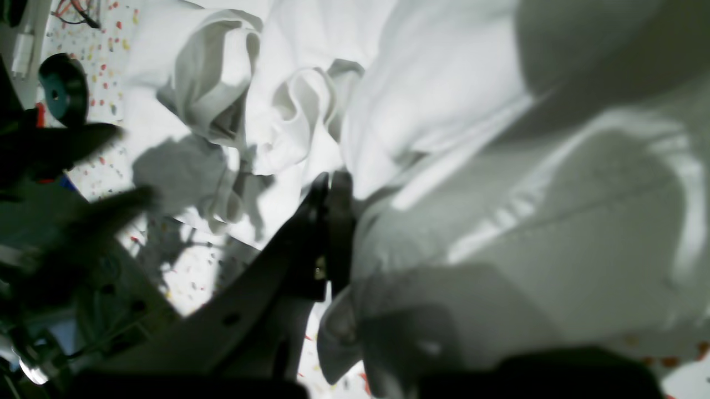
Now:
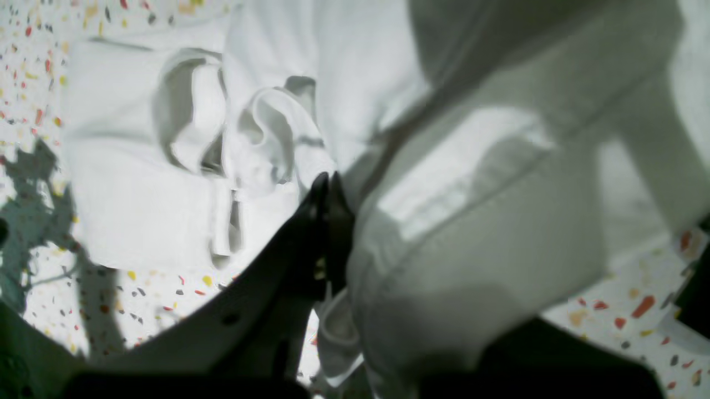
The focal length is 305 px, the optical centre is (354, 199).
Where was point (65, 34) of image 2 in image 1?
out of view
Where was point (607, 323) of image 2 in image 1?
out of view
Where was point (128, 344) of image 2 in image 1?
hidden
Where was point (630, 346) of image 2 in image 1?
out of view
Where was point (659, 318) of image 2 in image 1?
out of view
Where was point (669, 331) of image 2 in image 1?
out of view
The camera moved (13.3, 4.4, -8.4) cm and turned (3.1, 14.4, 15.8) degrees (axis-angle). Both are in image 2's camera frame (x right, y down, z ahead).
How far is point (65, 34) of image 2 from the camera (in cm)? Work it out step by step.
Same point in image 1: out of view, so can't triangulate
Depth ≈ 30.8 cm
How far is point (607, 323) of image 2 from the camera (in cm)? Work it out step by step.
Same point in image 1: out of view, so can't triangulate
Depth ≈ 23.3 cm
